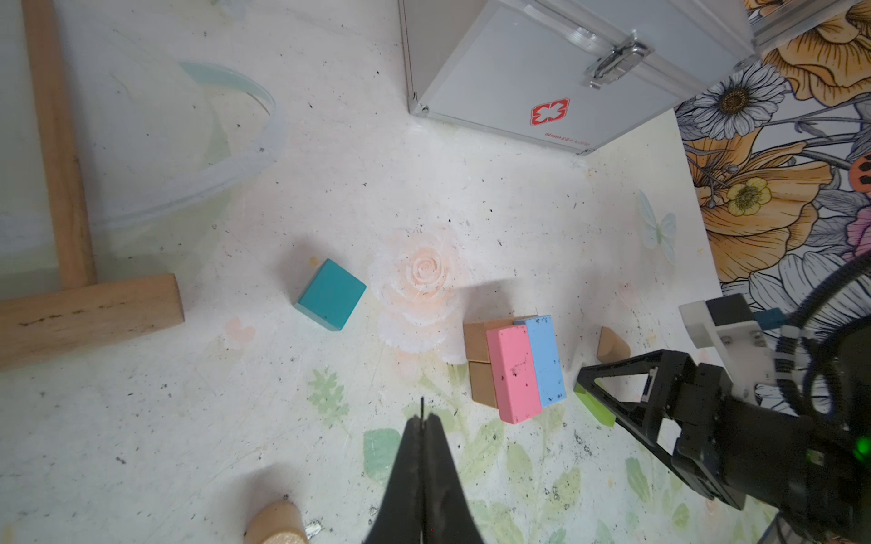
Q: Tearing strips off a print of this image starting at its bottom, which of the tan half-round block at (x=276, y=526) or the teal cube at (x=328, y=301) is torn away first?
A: The tan half-round block
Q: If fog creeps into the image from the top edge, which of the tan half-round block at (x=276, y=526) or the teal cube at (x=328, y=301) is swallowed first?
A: The teal cube
